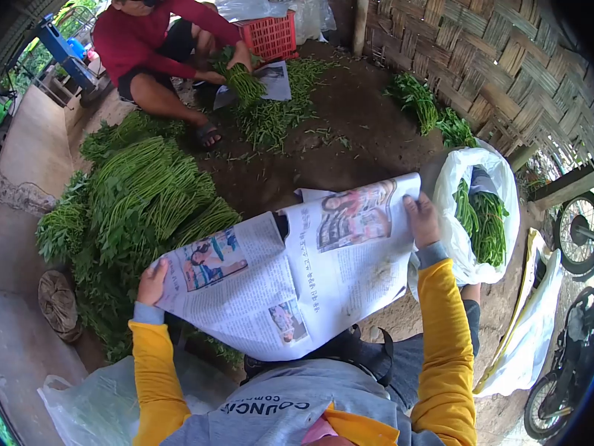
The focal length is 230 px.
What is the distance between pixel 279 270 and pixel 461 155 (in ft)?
1.921

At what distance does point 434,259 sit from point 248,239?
1.126 feet

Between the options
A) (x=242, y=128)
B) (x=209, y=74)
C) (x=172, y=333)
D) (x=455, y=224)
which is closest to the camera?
(x=455, y=224)

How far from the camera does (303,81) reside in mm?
1029

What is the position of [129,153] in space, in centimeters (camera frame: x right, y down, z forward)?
(-53.6, -22.9, 56.8)

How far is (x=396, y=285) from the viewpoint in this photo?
0.476 metres

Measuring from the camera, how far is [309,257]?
1.296ft

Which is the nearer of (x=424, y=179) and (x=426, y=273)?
(x=426, y=273)

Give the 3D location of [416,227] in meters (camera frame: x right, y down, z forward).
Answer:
(0.227, 0.008, 0.390)

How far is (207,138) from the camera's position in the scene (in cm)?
87.5

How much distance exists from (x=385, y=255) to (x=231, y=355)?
0.568 meters

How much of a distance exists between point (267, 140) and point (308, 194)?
333mm

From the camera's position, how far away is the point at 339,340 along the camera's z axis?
40.8 cm

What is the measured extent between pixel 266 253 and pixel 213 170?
648 mm

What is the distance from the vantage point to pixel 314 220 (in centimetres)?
34.5

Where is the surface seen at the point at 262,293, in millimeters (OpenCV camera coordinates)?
(-56, 116, 361)

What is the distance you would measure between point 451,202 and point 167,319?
94.4 centimetres

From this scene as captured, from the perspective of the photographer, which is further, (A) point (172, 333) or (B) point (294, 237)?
(A) point (172, 333)

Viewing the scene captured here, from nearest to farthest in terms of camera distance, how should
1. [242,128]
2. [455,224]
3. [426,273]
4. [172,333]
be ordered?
[426,273] < [455,224] < [172,333] < [242,128]

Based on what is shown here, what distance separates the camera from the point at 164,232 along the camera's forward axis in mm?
641

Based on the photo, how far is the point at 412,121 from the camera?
0.959m

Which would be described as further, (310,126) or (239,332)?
(310,126)

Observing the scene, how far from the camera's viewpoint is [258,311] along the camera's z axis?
1.164ft
